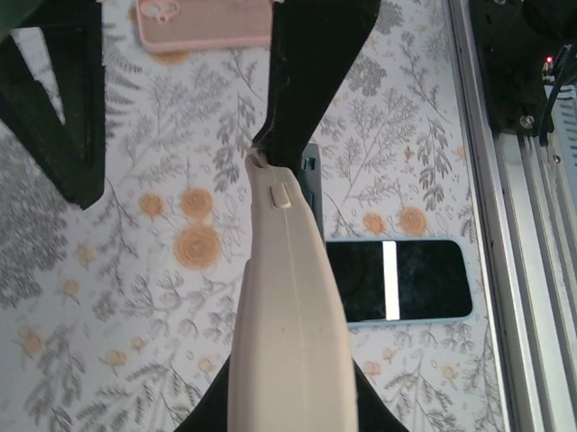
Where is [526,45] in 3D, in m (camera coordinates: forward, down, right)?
(0.410, -0.179, 0.250)

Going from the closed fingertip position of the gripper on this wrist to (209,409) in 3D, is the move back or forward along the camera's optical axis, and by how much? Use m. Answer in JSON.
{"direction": "back", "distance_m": 0.036}

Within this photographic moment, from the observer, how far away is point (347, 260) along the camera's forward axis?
0.343 metres

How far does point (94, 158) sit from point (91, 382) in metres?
0.216

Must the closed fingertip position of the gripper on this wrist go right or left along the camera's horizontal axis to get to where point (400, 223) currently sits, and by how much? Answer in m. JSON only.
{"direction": "right", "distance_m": 0.106}

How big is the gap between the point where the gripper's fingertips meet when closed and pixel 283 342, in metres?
0.040

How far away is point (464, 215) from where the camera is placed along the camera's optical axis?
388 millimetres

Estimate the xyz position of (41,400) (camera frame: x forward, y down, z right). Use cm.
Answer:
(27.7, 13.4, -18.0)

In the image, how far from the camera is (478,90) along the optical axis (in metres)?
0.440

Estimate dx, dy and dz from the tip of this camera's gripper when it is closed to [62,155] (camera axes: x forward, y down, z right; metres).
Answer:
(0.035, -0.055, -0.077)

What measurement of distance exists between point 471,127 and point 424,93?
0.063m

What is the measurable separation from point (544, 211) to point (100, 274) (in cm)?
42.7

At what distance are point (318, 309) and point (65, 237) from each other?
12.55 inches

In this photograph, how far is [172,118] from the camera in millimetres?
373

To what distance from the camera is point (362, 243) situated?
1.157 ft

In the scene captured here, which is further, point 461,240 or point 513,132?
point 513,132

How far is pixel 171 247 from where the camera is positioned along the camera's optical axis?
33.1 centimetres

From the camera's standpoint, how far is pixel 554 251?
1.266 feet

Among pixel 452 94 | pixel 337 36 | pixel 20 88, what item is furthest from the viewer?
pixel 452 94

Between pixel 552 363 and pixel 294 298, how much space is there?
0.384m

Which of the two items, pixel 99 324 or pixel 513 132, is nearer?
pixel 99 324

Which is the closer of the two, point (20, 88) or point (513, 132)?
point (20, 88)

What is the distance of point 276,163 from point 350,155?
0.288m

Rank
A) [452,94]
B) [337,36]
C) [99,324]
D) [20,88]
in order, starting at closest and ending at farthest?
[337,36]
[20,88]
[99,324]
[452,94]

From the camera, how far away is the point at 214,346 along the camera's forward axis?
1.014 feet

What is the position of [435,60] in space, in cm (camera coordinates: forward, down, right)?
(45.3, -18.0, 17.0)

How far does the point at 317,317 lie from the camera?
6.2 cm
